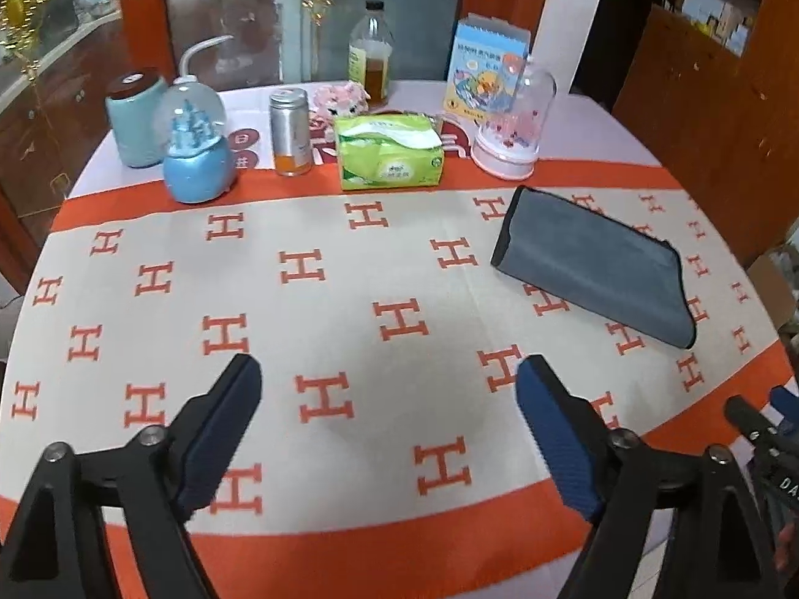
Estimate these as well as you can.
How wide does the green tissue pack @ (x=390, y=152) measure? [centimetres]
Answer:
Close to 13.6 centimetres.
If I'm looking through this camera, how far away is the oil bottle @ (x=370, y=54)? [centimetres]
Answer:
The oil bottle @ (x=370, y=54) sits about 55.6 centimetres away.
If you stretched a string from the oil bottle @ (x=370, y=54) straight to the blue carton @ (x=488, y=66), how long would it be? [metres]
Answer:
Best guess: 0.201 metres.
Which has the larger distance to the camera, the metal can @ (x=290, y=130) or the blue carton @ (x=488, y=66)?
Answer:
The blue carton is the more distant one.
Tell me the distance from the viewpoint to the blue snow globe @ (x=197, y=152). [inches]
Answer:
The depth is 15.9 inches.
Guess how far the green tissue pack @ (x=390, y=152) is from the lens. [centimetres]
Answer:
Looks like 45.4 centimetres.
